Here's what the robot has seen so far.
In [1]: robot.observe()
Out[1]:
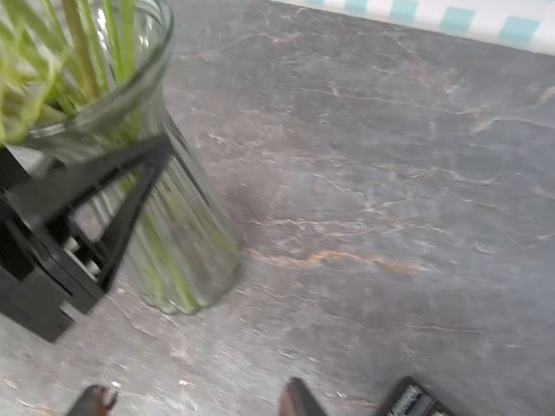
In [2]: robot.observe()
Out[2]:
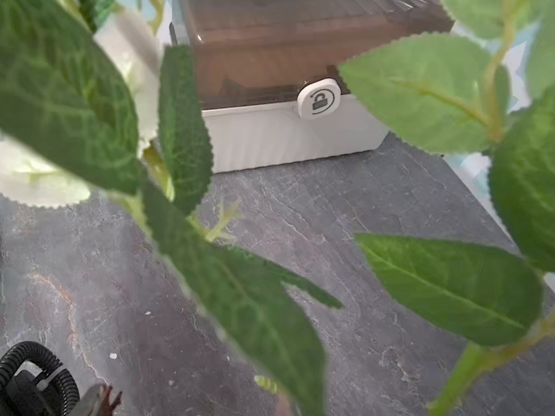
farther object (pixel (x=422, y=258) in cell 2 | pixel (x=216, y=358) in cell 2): pixel (x=216, y=358) in cell 2
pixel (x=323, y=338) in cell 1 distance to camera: 29 centimetres
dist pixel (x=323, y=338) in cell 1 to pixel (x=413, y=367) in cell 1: 6 centimetres
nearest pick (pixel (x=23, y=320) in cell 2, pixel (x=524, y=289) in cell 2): pixel (x=524, y=289) in cell 2
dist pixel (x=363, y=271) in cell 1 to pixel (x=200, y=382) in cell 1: 16 centimetres
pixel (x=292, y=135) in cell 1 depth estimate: 40 centimetres
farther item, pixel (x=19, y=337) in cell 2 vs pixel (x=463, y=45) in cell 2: pixel (x=19, y=337) in cell 2
